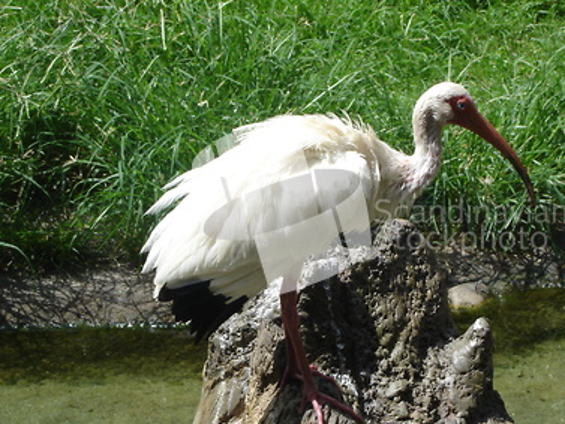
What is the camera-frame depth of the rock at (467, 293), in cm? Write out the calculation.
Opposite edges: (448, 297), (487, 292)
True size across the view: about 23.7 cm
Size in pixels = sqrt((487 - 448)^2 + (297 - 292)^2) = 39 px
Focal length: about 2130 px
Distance from the camera = focal length * true size / size in pixels = 2130 * 23.7 / 39 = 1294.4 cm
